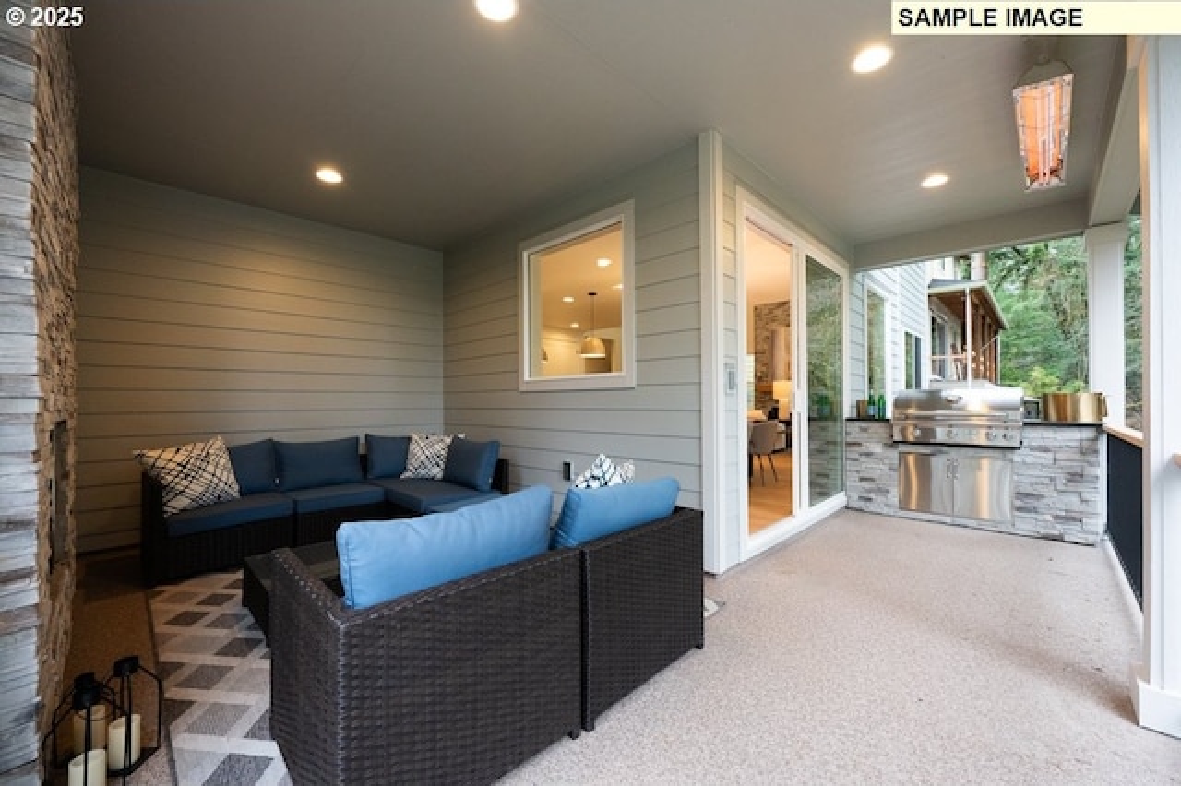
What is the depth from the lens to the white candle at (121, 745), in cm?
144.8
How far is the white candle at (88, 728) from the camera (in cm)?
143.7
